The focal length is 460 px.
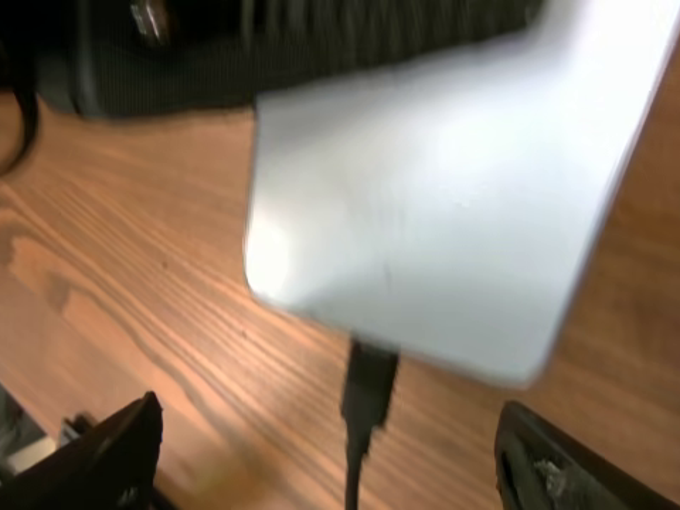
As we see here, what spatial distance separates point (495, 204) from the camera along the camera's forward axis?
0.09 meters

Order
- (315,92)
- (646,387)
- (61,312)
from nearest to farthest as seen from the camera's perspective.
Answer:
(315,92) → (646,387) → (61,312)

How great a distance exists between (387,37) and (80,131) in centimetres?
48.1

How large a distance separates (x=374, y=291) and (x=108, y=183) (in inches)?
16.47

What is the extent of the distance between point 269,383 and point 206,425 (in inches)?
3.24

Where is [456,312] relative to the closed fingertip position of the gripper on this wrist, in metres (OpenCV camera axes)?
(0.027, -0.023, 0.001)

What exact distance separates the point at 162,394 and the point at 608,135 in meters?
0.42

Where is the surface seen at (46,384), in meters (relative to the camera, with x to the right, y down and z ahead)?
(-0.331, 0.146, 0.505)

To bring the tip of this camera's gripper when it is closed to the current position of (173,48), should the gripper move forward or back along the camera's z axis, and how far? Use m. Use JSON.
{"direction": "back", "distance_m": 0.017}

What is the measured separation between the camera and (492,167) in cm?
8.5

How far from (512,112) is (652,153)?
19.9 cm

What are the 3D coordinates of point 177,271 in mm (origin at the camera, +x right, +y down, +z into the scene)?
(-141, 14, 395)

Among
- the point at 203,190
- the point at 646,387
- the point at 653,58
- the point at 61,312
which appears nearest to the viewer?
the point at 653,58

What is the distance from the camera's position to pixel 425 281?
96 mm

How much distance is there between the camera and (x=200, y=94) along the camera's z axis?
0.08m

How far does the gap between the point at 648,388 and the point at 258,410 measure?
10.07 inches

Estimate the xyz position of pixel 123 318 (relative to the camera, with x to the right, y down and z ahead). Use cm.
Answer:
(-20.6, 6.0, 43.2)

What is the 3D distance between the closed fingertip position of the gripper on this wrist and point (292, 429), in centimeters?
26.5

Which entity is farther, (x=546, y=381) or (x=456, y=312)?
(x=546, y=381)

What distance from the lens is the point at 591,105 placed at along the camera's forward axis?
7.4cm

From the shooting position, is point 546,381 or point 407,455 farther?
point 407,455

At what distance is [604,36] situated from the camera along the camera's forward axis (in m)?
0.07

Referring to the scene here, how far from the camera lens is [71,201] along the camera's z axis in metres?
0.47

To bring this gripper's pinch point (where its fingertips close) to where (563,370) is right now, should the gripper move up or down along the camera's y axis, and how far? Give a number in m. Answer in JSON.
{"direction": "down", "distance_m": 0.028}

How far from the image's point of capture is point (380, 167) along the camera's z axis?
9.2 centimetres

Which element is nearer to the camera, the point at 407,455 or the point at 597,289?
the point at 597,289

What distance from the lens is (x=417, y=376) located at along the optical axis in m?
0.29
